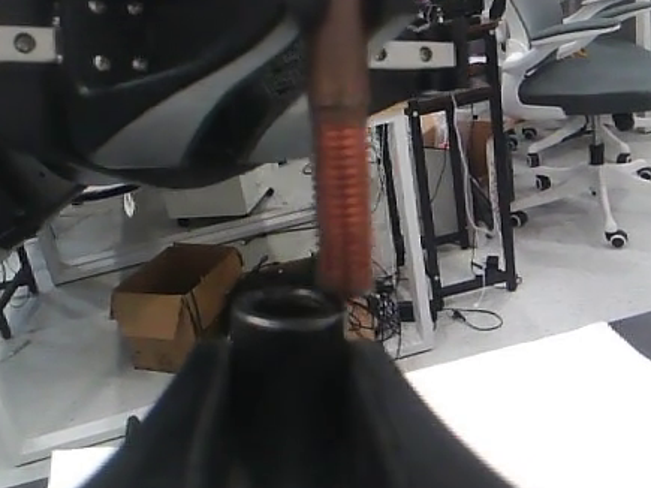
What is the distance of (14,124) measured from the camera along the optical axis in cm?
16.0

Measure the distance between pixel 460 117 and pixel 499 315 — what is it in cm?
75.7

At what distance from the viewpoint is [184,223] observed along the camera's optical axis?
3.278 m

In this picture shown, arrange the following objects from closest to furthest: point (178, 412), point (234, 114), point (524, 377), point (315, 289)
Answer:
point (178, 412)
point (315, 289)
point (234, 114)
point (524, 377)

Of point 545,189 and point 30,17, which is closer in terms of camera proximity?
point 30,17

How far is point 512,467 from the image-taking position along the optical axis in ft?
2.176

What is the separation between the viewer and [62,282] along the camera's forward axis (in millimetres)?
3024

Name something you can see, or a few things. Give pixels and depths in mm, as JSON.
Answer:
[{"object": "black sleeve", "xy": [288, 439], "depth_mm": 110}]

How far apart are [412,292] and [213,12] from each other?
2.059 meters

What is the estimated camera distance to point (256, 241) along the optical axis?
298.0cm

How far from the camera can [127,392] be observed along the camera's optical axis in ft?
7.185

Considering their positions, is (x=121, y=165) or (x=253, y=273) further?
(x=253, y=273)

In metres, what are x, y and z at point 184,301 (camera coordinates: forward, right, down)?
(2.103, -0.403, 0.165)

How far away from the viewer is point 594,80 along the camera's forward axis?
254.7cm

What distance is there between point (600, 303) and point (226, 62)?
7.339ft

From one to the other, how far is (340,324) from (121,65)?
0.079m

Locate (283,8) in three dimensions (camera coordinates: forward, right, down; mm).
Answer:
(110, -6, -36)

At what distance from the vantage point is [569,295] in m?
2.262
